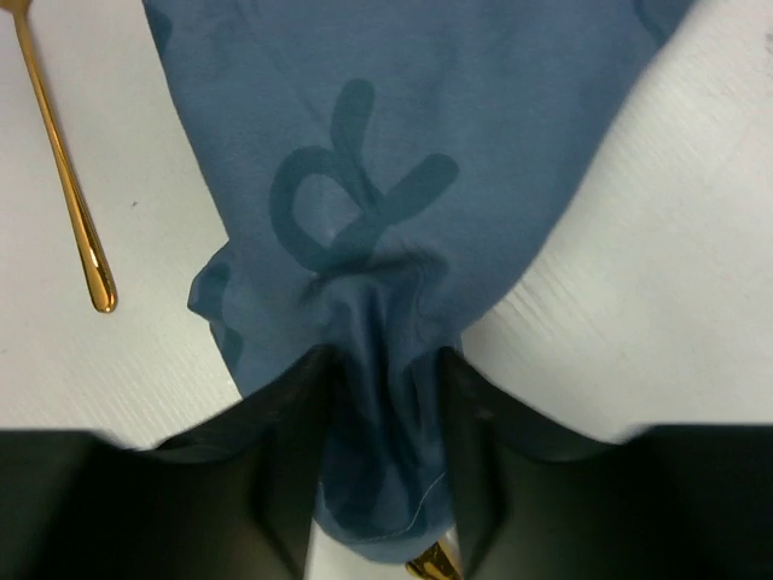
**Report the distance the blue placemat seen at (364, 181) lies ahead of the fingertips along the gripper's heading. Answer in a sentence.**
The forward distance from the fingertips along the approach axis to the blue placemat seen at (364, 181) is 46 millimeters.

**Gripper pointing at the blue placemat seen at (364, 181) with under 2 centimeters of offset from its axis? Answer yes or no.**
No.

